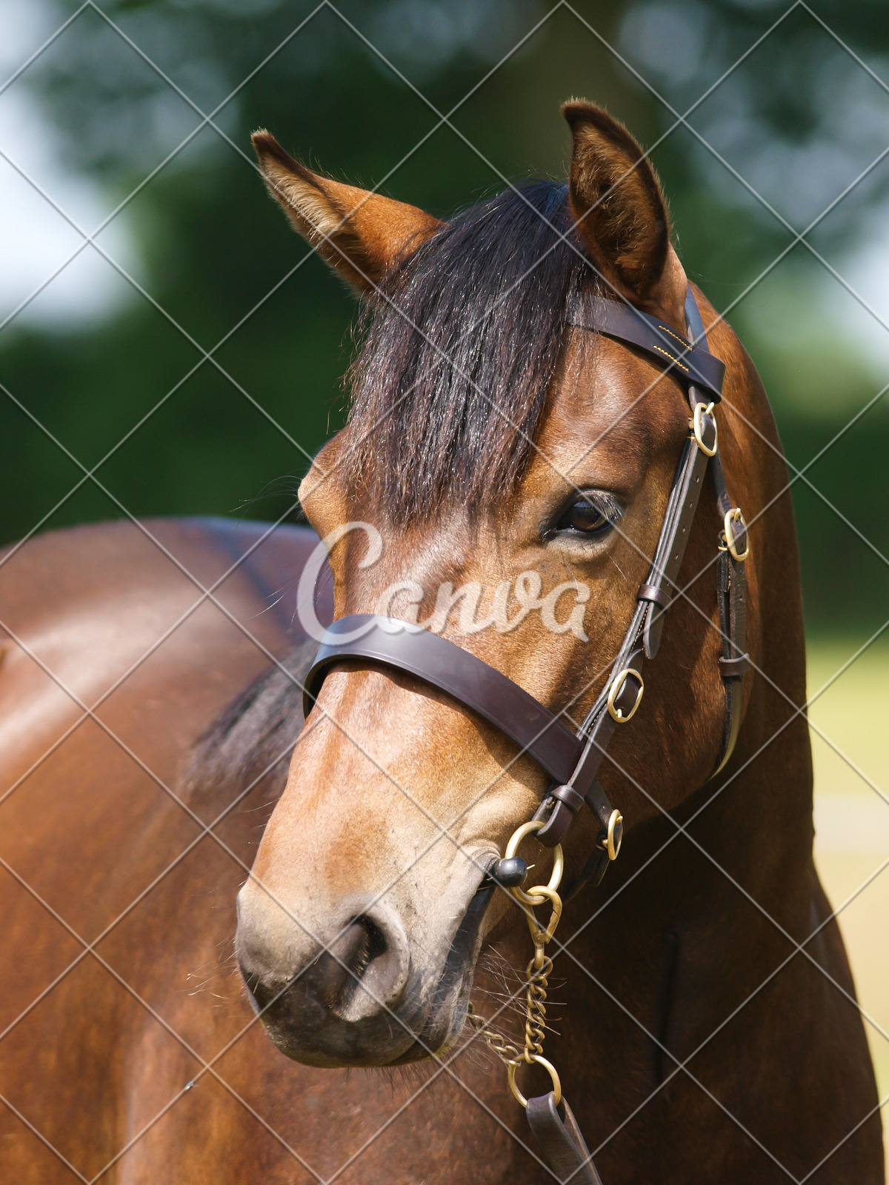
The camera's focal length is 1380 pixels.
Estimate the distance from the camera to the brass ring seen at (x=555, y=862). 932 mm
